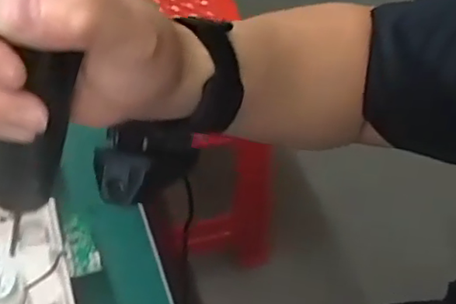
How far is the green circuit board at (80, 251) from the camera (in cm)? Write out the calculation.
Opposite edges: (75, 215), (87, 276)
True size ≈ 4.3 cm
Size in pixels = √((87 - 75)² + (276 - 215)²) = 62 px
Focal length ≈ 600 px
Distance from the camera = focal length · true size / size in pixels = 600 · 4.3 / 62 = 41.6 cm
